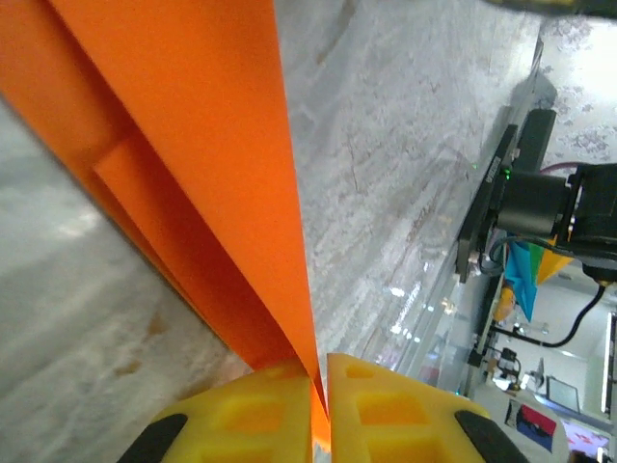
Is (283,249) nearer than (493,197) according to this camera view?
Yes

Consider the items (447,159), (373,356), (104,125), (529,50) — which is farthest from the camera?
(529,50)

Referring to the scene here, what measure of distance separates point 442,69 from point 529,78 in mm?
416

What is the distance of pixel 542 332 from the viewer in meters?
3.043

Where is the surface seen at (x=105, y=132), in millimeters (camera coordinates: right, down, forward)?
(-27, -13, 49)

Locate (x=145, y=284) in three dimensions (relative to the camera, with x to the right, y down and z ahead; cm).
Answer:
(-2.7, 0.8, 6.1)

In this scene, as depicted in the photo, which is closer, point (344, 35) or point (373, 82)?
point (344, 35)

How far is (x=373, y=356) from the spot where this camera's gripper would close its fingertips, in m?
0.100

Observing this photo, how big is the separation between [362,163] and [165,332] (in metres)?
0.079

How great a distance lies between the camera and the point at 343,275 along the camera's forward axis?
0.425ft

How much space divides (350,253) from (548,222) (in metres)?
0.297

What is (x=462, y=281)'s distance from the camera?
14.25 inches

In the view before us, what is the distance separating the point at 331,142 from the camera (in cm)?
10.1

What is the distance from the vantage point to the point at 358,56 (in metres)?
0.102

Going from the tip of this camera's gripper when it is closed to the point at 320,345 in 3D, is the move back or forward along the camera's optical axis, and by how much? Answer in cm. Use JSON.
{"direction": "forward", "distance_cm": 3.5}

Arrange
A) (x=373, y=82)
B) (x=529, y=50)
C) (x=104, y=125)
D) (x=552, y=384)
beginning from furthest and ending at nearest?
(x=552, y=384), (x=529, y=50), (x=373, y=82), (x=104, y=125)

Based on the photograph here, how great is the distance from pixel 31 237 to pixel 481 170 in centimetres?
35.0

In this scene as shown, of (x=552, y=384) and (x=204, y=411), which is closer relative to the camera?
(x=204, y=411)

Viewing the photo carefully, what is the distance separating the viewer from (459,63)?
0.190m

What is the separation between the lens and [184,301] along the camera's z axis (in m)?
0.070

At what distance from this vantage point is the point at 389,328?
19.8 cm

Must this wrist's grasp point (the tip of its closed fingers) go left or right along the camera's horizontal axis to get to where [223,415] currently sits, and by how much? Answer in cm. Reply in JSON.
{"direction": "left", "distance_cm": 1.7}

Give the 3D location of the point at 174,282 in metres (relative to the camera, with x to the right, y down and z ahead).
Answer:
(-0.024, 0.009, 0.065)

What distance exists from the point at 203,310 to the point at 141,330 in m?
0.012

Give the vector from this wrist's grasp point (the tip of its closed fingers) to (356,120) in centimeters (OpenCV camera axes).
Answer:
(1.1, -6.8, 1.7)

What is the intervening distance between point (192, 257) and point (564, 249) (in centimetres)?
37.0

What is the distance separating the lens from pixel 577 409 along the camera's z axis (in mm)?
2704
